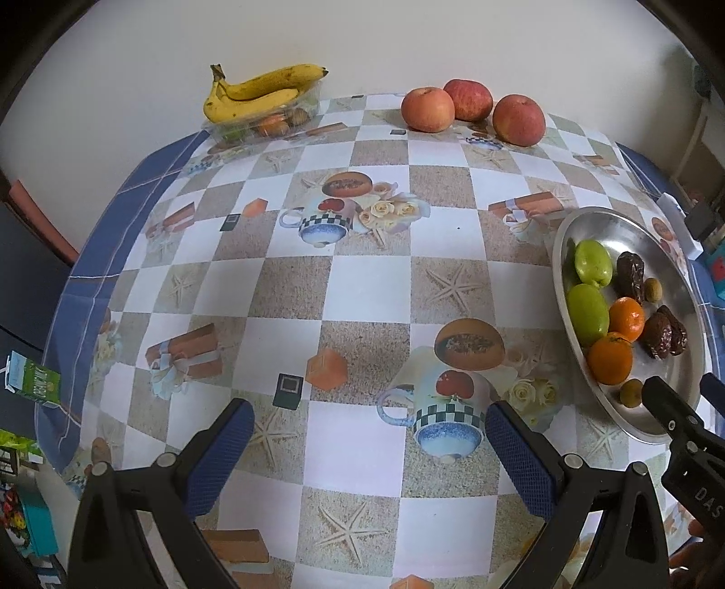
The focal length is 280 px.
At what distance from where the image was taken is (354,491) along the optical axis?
15.7cm

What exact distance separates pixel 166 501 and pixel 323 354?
0.513ft

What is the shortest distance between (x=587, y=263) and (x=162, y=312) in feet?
1.334

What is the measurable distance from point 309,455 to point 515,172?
1.128 feet

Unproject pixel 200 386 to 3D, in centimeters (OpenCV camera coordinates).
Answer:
(-13.8, 5.6, 19.7)

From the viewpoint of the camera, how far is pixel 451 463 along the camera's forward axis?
15.9cm

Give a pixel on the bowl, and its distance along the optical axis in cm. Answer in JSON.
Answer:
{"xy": [589, 227], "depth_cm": 20.2}

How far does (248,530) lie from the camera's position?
146 mm

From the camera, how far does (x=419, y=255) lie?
0.227 m

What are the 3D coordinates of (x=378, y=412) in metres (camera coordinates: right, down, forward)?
(0.007, 0.062, 0.178)

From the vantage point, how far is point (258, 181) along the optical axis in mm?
292

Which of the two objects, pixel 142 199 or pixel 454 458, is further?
pixel 142 199

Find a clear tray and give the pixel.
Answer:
(226, 130)

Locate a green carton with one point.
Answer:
(33,378)

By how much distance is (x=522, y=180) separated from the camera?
248 mm

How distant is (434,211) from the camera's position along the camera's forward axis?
24.5 cm

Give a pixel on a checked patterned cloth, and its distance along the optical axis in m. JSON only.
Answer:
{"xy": [371, 290], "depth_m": 0.218}

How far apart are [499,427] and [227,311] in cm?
22.2

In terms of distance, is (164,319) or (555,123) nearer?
(164,319)

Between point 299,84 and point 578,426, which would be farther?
point 299,84

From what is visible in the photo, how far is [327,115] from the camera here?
1.183ft
